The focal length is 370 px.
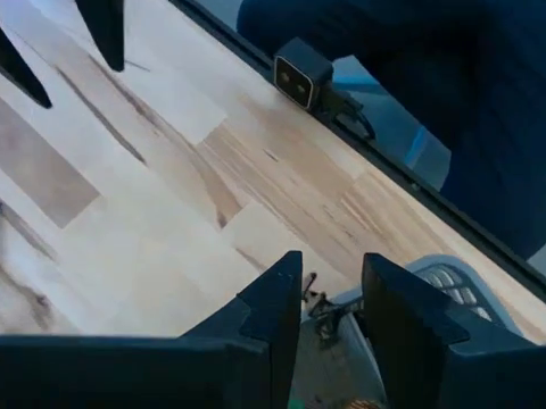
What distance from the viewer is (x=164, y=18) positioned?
41.3 centimetres

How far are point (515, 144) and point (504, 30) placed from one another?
174mm

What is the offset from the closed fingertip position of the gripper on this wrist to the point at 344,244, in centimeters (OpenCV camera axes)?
(4.7, 1.6, 22.0)

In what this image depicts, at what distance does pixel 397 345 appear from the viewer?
0.256ft

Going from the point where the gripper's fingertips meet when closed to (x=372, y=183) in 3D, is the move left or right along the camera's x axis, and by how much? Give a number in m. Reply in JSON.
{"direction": "right", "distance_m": 0.077}

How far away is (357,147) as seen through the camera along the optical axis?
14.04 inches

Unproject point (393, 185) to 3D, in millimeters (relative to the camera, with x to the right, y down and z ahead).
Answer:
(114, -18, 342)

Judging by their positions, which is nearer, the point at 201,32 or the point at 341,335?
the point at 341,335

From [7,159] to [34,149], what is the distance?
26mm

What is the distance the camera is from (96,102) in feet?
1.26

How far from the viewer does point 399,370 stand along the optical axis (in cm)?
7.8

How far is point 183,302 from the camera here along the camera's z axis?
0.32 m

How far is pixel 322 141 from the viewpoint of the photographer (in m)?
0.36

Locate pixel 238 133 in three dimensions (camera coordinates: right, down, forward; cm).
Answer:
(-3.3, -7.0, 36.6)

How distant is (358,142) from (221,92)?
0.15m

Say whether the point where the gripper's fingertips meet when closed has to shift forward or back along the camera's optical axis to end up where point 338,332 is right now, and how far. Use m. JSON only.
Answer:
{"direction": "forward", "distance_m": 0.196}

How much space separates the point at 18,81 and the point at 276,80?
213mm

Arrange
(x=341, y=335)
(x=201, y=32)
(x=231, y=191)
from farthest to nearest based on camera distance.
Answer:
(x=201, y=32), (x=231, y=191), (x=341, y=335)

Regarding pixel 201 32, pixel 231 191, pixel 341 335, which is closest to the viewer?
pixel 341 335

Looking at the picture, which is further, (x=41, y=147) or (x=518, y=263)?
(x=41, y=147)

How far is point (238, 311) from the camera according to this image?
6.9 centimetres

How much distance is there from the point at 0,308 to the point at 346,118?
0.35 meters

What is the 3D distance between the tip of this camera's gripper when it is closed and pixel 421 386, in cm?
4.5

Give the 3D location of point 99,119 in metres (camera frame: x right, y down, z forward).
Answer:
(-0.172, -0.084, 0.378)

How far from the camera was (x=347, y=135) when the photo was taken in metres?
0.36
